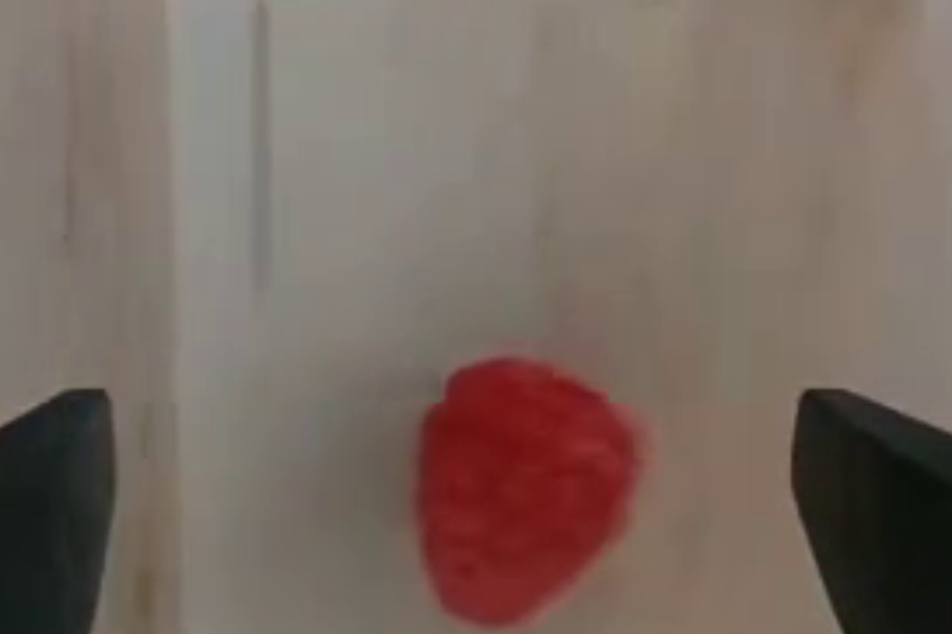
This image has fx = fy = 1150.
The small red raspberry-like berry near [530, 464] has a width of 0.9 inches.
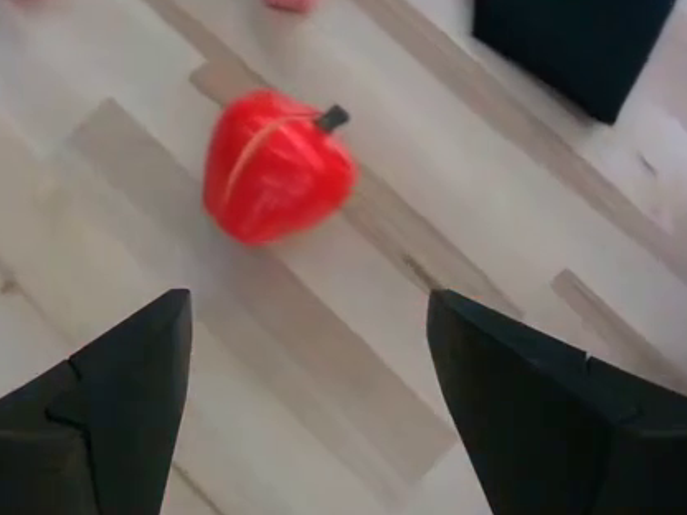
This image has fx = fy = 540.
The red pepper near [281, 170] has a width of 2.2 inches.
